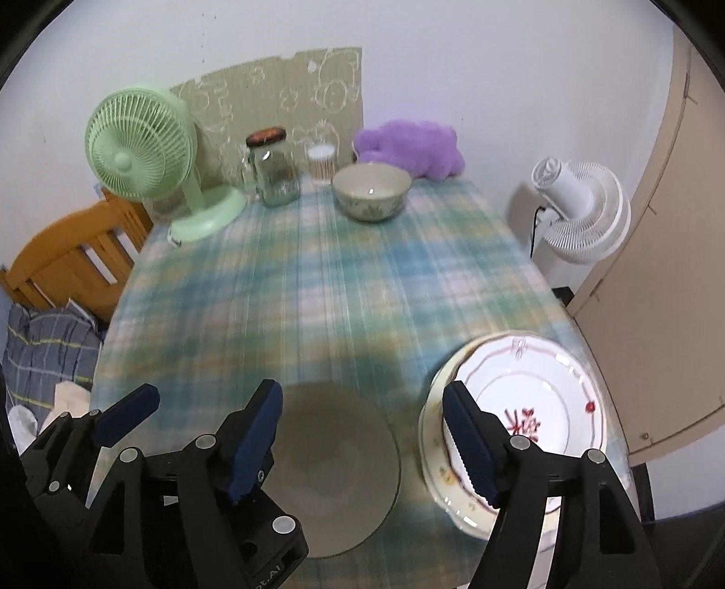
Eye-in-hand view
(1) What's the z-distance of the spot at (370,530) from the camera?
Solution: roughly 13.2 centimeters
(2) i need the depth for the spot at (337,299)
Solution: roughly 35.4 centimeters
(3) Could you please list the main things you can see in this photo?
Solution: There are two fans, a glass jar, a small bowl, a fluffy purple item, a round greyish dish, some stacked plates, a checked tablecloth and a wooden chair.
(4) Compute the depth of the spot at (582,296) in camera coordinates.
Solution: roughly 106.4 centimeters
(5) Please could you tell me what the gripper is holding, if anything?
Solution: The gripper does not appear to be holding anything.
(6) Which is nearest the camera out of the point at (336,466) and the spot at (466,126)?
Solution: the point at (336,466)
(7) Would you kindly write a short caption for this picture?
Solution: A robot gripper reaches over a table laid with dishes in a bright room.
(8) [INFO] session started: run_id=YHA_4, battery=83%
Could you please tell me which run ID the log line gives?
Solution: The run ID given in the log line is YHA_4.
